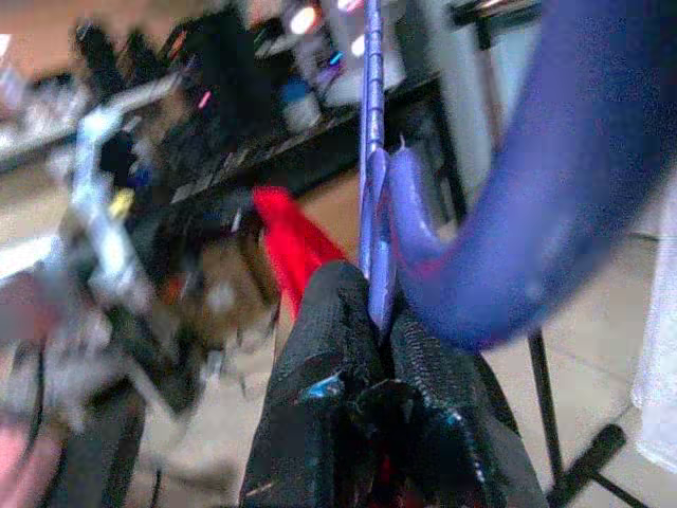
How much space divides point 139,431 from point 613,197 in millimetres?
1073

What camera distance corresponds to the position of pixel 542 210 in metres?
0.06

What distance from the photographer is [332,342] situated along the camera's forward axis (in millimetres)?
67

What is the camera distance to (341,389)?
61 millimetres

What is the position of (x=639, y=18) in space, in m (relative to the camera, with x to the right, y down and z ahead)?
(0.027, -0.021, 0.038)

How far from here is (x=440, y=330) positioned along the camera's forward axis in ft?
0.22

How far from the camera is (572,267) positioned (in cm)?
6.1

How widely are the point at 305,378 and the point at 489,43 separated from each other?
0.55 m

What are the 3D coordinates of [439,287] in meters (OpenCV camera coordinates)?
(0.016, 0.006, 0.067)

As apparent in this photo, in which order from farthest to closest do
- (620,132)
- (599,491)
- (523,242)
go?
(599,491)
(523,242)
(620,132)

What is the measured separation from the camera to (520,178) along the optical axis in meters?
0.06

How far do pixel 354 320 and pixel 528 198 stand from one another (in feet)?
0.11

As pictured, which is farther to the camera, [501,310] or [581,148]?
[501,310]

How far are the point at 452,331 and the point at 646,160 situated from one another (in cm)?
3.6

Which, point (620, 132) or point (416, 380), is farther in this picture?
point (416, 380)

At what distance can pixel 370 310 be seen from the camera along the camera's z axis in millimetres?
75

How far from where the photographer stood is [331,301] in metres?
0.07
